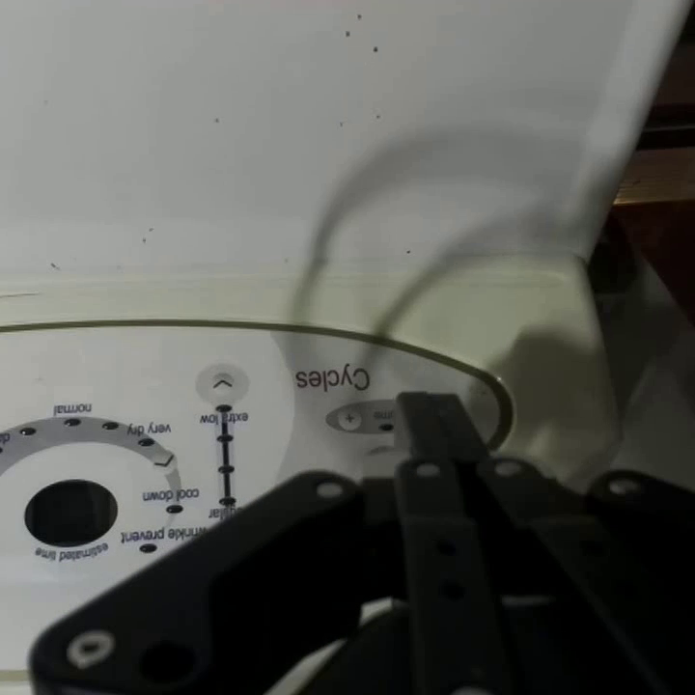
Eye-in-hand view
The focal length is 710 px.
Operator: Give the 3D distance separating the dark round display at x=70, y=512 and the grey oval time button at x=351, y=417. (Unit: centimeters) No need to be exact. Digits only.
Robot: 12
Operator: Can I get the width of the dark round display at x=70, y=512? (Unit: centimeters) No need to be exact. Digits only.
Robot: 3
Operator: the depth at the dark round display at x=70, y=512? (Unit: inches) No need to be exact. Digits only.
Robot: 11
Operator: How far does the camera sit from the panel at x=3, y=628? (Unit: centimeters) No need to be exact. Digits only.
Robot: 26
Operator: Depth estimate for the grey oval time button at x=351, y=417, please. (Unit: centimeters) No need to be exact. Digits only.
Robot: 29
